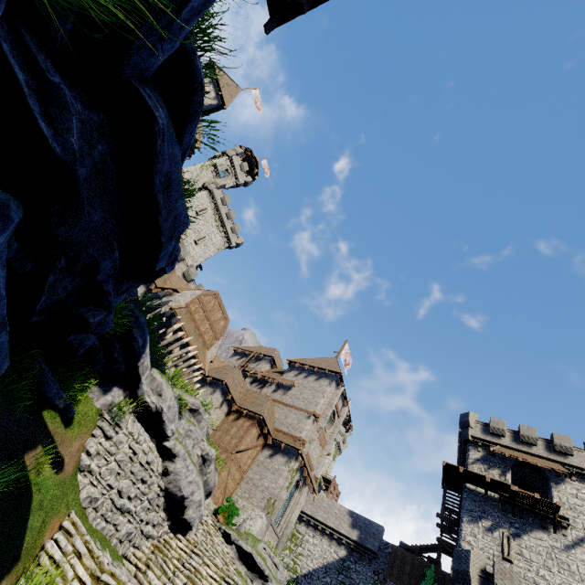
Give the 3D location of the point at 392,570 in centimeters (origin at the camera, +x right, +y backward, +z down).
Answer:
(1000, -2922, 2780)

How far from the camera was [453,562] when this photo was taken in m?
19.2

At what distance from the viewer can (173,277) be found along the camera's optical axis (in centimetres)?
2502

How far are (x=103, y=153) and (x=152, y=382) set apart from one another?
30.4 feet

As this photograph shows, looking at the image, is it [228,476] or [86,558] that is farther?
[228,476]

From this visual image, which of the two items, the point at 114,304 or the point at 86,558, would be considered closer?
the point at 114,304

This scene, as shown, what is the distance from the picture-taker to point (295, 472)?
24562mm

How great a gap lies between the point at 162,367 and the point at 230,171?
49292 millimetres

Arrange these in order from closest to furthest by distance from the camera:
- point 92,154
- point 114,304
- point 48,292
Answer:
point 92,154
point 48,292
point 114,304

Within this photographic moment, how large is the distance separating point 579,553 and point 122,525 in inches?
1263

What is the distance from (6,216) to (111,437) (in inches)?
399

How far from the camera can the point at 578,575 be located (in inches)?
829

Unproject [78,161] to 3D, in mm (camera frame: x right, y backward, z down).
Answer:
(-2277, -3107, -1393)

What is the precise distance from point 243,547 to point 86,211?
892 inches

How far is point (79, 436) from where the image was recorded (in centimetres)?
837

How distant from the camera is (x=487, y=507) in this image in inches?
1008

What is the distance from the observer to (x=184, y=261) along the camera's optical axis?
3803 cm

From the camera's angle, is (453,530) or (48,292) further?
(453,530)

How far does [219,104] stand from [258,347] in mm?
28999

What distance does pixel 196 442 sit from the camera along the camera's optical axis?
43.8ft

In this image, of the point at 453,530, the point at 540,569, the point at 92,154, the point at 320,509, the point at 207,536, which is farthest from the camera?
the point at 320,509

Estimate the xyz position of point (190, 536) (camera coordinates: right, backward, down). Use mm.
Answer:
(-4696, -13477, 11223)

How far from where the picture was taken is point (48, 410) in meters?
7.31
